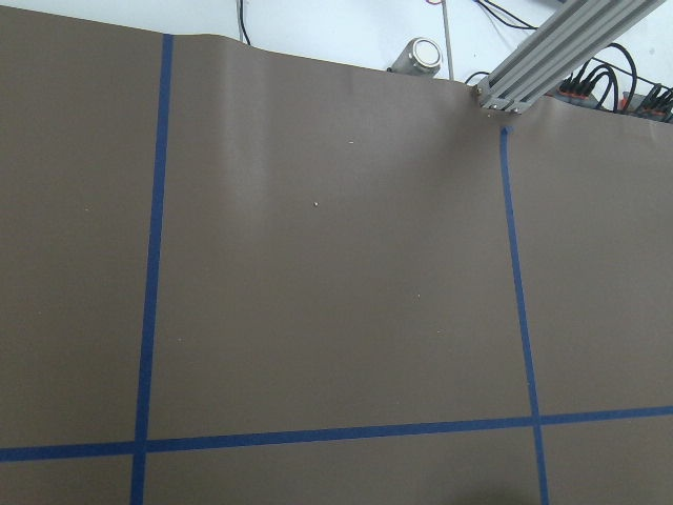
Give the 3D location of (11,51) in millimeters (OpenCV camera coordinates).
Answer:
(-301, -189, 449)

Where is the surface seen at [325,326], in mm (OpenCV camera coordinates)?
(-11, 71, 482)

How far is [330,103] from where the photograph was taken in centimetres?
54.3

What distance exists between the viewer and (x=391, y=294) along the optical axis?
51.2 cm

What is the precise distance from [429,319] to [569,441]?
0.21 meters

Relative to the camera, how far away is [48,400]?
0.40 metres

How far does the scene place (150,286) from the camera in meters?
0.44

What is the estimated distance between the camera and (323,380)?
1.539 ft

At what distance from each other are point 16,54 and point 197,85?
0.16m

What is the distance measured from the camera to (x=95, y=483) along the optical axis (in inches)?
15.42

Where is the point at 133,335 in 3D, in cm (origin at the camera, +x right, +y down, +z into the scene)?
(-17.8, 7.0, 42.6)

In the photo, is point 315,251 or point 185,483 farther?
point 315,251

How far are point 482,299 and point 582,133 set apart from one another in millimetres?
291

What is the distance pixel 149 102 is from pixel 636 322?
0.62m

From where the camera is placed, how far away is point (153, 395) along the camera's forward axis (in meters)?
0.42

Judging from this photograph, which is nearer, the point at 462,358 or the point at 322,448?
the point at 322,448

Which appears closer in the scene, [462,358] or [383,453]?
[383,453]

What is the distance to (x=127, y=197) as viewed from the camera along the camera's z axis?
0.45 meters

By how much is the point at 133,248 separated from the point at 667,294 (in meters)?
0.65

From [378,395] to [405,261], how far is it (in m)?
0.14

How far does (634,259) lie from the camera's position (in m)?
0.63

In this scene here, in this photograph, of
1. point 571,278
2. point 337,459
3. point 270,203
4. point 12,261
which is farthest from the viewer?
point 571,278

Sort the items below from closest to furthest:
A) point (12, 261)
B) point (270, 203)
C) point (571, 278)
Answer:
point (12, 261)
point (270, 203)
point (571, 278)
